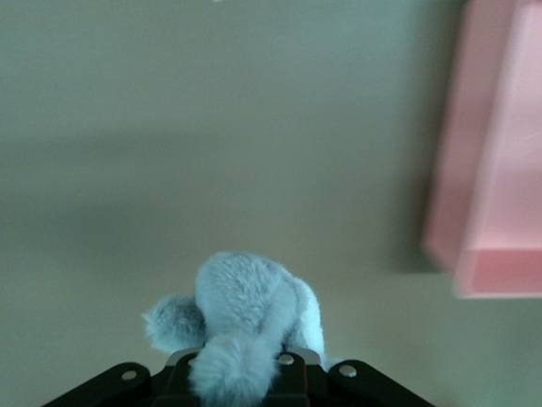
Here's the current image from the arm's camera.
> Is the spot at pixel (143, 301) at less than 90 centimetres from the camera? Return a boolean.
True
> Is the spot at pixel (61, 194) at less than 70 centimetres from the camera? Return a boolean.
True
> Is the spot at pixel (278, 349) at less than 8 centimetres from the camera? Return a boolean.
False
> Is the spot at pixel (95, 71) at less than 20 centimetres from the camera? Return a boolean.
False
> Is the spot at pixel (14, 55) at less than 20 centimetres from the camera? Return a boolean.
False
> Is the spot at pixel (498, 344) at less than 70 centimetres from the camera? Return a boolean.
True
